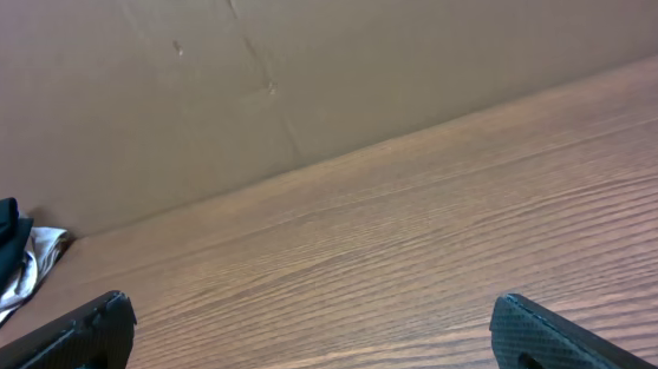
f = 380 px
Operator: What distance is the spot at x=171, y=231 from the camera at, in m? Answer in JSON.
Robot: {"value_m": 0.617}
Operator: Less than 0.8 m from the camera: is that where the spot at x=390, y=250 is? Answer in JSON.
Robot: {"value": true}
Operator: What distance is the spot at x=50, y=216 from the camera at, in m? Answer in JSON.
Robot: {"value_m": 0.699}
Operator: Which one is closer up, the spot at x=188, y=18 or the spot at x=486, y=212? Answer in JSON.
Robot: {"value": "spot at x=486, y=212"}
